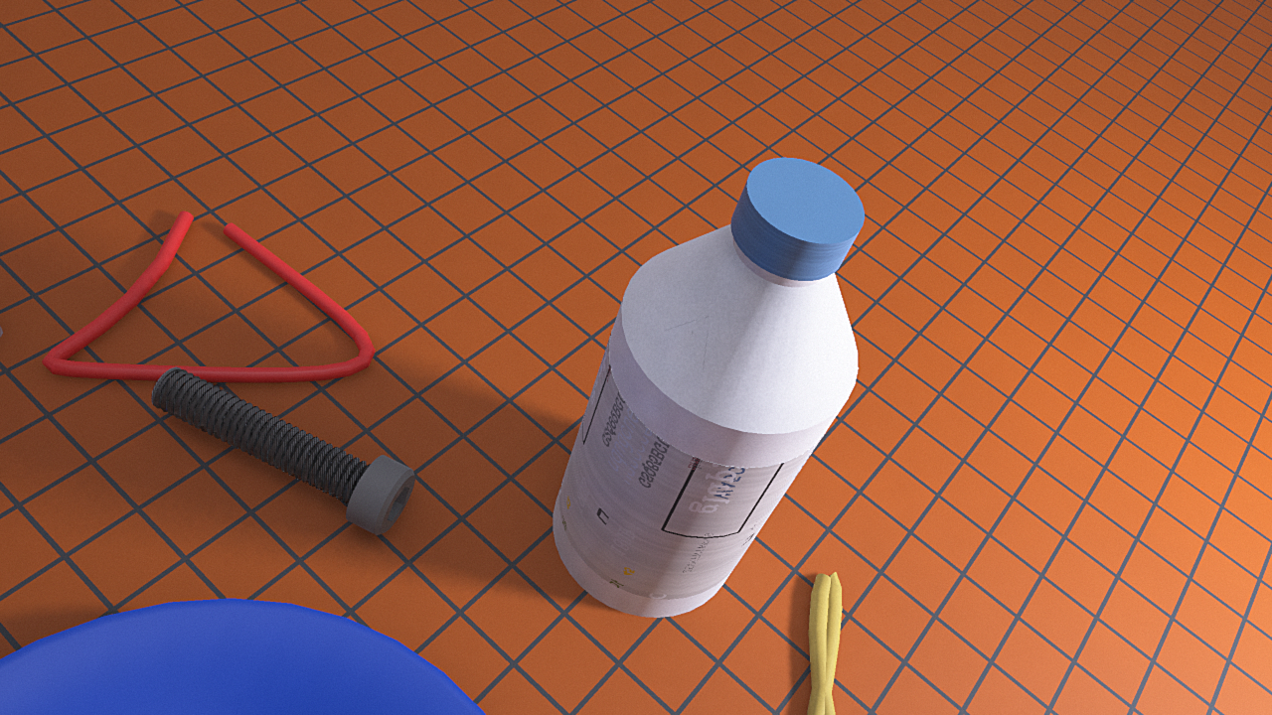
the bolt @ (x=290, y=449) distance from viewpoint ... 332 mm
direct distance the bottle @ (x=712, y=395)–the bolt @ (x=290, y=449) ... 159 mm
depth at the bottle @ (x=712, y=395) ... 253 mm
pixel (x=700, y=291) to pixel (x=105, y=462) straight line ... 218 mm
